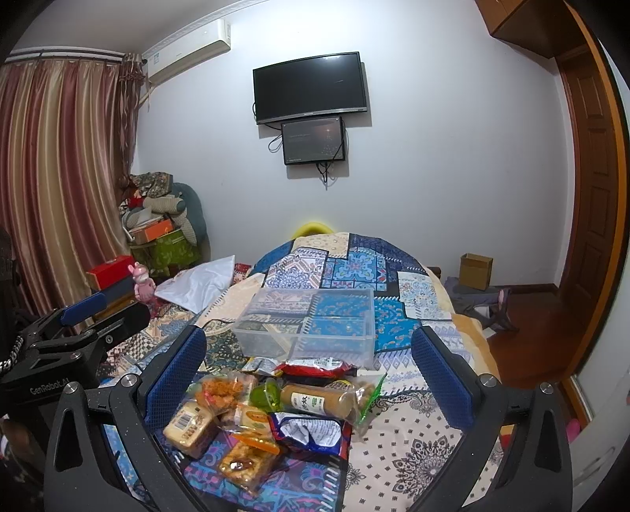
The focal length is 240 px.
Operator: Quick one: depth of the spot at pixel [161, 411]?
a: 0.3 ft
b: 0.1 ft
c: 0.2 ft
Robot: c
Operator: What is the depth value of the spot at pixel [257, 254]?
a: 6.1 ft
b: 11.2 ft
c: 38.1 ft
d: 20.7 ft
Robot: a
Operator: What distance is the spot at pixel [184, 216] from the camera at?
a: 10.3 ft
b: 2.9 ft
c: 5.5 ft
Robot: c
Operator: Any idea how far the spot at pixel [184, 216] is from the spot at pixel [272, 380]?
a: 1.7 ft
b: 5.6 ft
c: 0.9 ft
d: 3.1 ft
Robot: b
